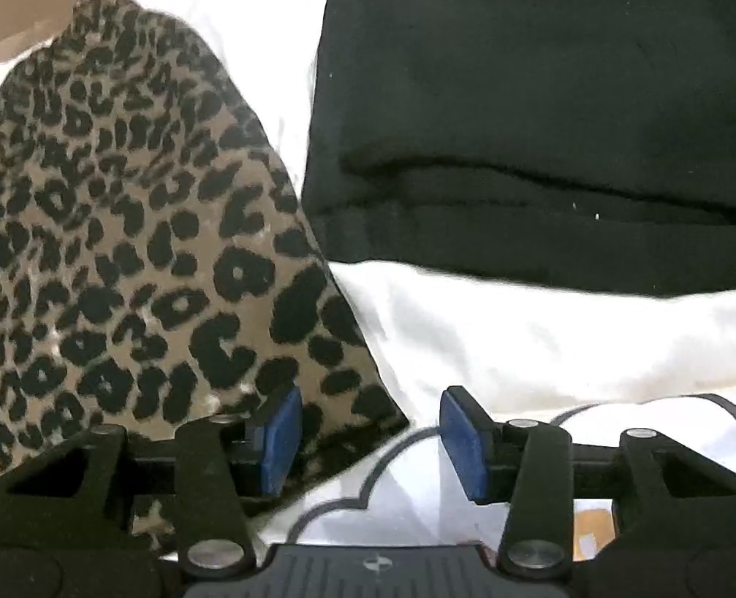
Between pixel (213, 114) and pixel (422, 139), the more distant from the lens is pixel (213, 114).
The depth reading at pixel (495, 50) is 23 centimetres.
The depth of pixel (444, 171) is 22 centimetres.
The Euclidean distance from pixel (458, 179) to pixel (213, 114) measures 14 centimetres.
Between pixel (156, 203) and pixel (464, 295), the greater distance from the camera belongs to pixel (156, 203).
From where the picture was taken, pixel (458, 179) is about 21 centimetres away.
